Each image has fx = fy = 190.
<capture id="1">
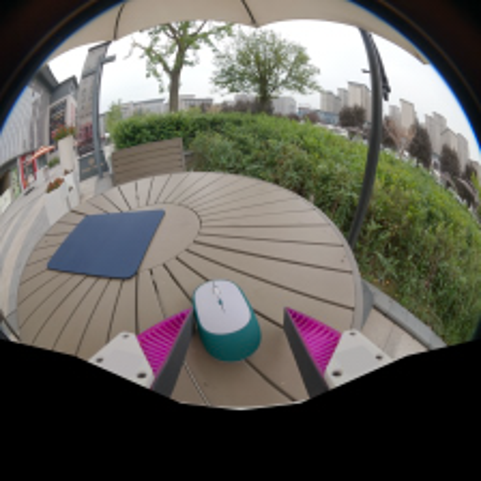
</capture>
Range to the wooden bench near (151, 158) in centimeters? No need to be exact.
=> 97 centimeters.
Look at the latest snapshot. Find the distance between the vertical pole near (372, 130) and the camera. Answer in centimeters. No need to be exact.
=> 47 centimeters.
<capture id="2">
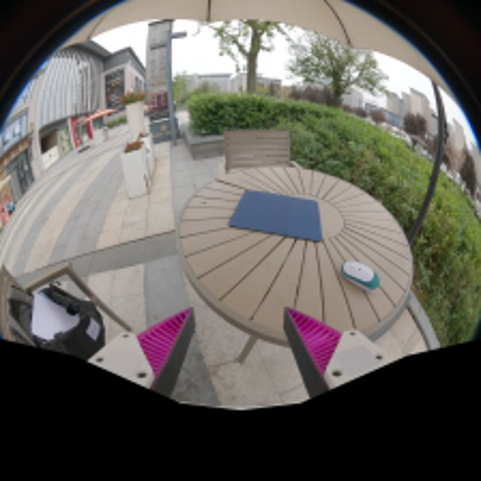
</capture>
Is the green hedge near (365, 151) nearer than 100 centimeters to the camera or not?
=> No.
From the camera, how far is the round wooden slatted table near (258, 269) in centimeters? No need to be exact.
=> 40 centimeters.
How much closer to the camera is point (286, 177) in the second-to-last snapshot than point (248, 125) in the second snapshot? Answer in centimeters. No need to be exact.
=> 132 centimeters.
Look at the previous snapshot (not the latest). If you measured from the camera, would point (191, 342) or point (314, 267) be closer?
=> Point (191, 342).
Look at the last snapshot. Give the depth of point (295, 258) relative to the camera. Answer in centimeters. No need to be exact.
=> 42 centimeters.
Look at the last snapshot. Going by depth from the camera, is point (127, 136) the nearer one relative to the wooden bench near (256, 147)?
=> No.
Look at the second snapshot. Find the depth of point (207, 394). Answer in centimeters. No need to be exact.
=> 73 centimeters.
